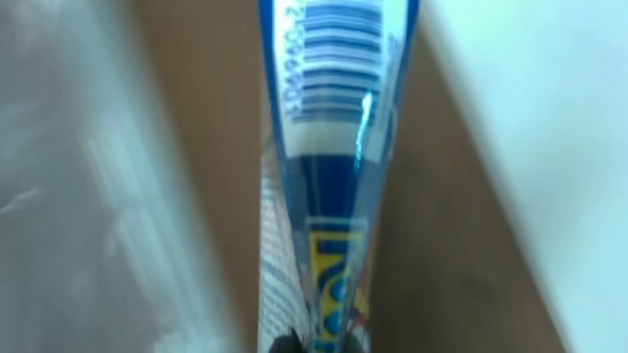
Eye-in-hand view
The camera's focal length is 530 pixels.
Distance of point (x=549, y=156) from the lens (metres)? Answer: It's roughly 0.486 metres from the lens.
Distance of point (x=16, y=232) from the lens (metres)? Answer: It's roughly 0.321 metres from the lens.
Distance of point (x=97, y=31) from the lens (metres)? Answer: It's roughly 0.360 metres from the lens.
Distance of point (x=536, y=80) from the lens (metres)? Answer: It's roughly 0.471 metres from the lens.
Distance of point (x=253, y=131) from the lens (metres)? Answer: It's roughly 0.402 metres from the lens.
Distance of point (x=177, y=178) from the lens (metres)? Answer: It's roughly 0.371 metres from the lens.
